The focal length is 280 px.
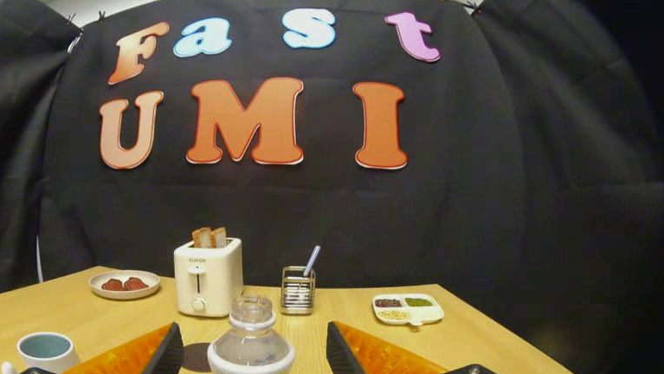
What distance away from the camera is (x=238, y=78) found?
2.445 feet

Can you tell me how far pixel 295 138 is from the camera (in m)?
0.728

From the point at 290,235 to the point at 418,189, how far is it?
1.207 feet

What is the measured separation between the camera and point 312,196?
72.0 cm

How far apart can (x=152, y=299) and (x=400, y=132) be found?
0.767 m

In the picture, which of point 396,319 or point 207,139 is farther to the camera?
point 207,139

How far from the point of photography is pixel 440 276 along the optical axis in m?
0.729

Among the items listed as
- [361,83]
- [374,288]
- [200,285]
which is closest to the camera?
[200,285]

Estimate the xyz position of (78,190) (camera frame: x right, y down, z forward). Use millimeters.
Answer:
(-870, -11, 700)

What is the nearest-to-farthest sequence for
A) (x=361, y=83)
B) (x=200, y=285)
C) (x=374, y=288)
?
(x=200, y=285)
(x=374, y=288)
(x=361, y=83)

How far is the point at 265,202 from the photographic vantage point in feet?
2.329

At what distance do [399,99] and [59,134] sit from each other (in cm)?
124.6

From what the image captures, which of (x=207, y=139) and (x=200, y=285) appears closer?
(x=200, y=285)

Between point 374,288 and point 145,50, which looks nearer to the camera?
point 374,288

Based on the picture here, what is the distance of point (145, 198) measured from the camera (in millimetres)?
706

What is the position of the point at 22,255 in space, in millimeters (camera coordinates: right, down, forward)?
(-1114, 271, 538)

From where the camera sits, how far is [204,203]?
2.309 feet

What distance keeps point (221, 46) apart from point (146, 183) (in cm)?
56.4

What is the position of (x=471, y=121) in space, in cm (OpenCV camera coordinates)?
(44.0, -23.1, 78.0)

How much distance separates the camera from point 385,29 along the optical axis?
2.656 ft

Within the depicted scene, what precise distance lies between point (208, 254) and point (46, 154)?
0.991 metres

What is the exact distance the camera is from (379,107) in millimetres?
758

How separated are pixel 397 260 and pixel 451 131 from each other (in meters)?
0.442
